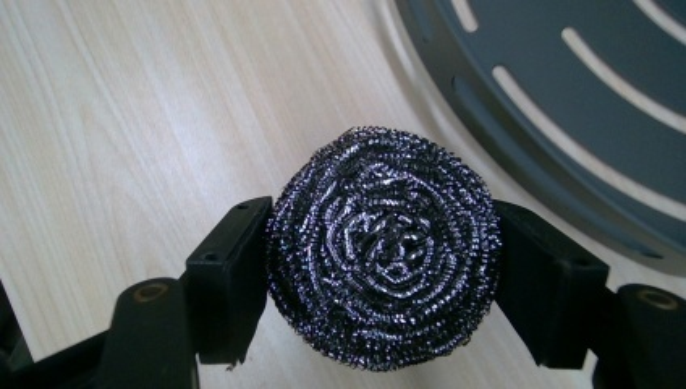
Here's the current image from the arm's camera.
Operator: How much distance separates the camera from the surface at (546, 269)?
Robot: The surface at (546, 269) has a depth from the camera of 6.6 cm.
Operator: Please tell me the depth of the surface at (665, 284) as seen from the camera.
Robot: The z-distance from the camera to the surface at (665, 284) is 16.7 cm.
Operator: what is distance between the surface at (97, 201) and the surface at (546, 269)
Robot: Between the surface at (97, 201) and the surface at (546, 269), the distance is 19.3 cm.
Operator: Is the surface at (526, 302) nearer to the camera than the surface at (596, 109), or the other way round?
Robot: Depth-wise, of the surface at (596, 109) and the surface at (526, 302), the nearer is the surface at (526, 302).
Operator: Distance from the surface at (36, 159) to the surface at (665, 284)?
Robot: The segment joining the surface at (665, 284) and the surface at (36, 159) has a length of 31.5 cm.
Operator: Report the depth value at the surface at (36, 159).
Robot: From the lens, the surface at (36, 159) is about 17.6 cm away.
